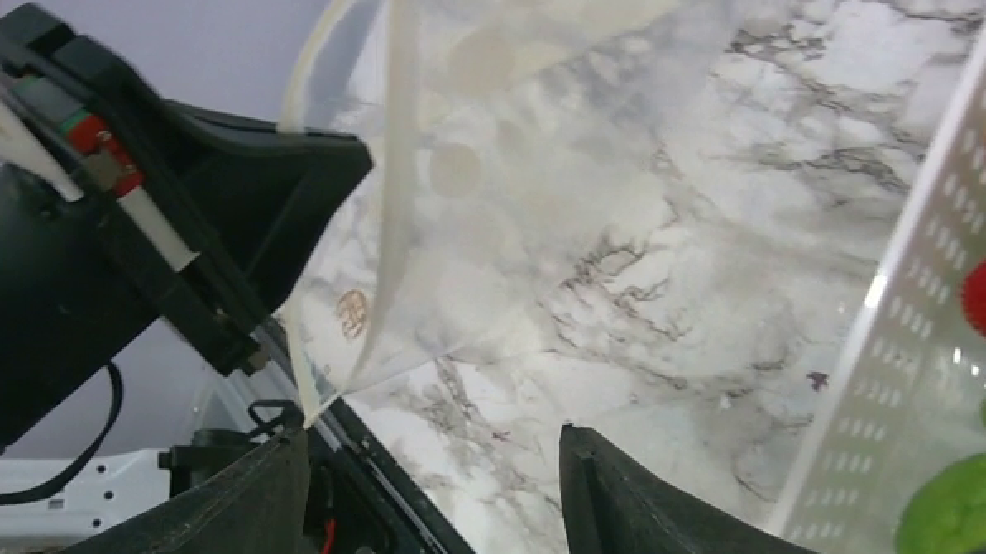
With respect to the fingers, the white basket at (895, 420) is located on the right.
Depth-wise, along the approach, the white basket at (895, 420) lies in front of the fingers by 2.9 inches.
